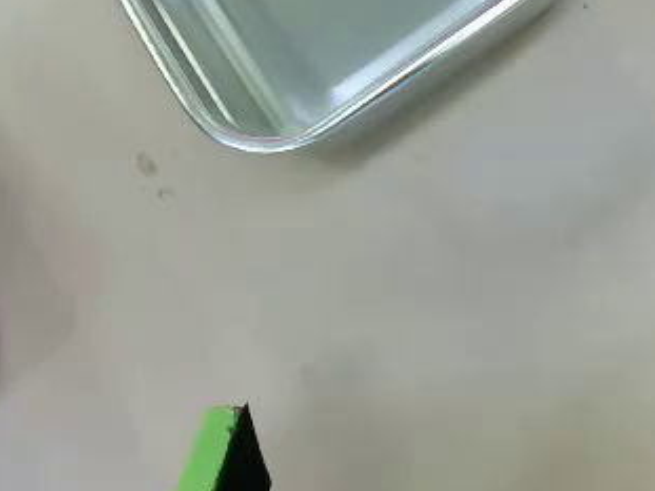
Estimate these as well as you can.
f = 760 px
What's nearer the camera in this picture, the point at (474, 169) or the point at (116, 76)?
point at (474, 169)
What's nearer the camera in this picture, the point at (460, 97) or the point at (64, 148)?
point at (460, 97)
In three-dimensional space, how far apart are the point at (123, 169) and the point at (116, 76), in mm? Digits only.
35
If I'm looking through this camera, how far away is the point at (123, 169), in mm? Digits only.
269
